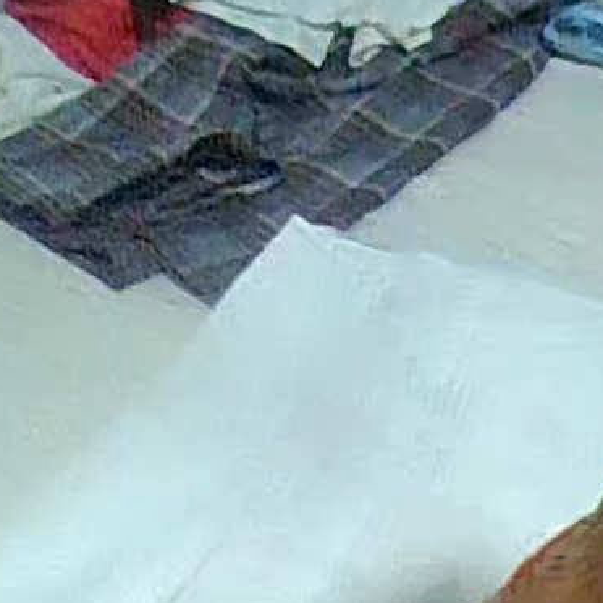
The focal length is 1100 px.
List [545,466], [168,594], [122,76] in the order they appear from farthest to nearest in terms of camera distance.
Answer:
[122,76] → [545,466] → [168,594]

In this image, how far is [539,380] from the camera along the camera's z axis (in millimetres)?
544

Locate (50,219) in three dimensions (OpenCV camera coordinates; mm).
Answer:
(-142, -45, 640)

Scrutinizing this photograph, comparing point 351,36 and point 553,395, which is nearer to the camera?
point 553,395

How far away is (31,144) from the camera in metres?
0.680

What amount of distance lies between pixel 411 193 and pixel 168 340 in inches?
7.74

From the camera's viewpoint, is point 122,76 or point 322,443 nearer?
point 322,443

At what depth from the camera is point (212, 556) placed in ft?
1.482

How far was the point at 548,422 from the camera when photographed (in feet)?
1.714

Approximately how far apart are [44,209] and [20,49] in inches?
6.94

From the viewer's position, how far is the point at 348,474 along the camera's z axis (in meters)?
0.496

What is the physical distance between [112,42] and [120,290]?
0.706 ft

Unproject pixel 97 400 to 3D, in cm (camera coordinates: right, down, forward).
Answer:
(-9.7, 4.8, 52.8)

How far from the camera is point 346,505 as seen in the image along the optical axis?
1.584 ft

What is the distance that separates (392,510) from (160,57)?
392 millimetres

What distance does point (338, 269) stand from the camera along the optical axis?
0.595 metres

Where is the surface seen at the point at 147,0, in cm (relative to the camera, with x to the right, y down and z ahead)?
(-10.3, -20.1, 77.8)

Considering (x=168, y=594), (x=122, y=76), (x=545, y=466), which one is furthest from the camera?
(x=122, y=76)

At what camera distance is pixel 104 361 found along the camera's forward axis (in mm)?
552

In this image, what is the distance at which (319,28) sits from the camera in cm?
78.7

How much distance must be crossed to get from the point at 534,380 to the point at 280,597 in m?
0.184

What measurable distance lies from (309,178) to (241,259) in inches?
3.36
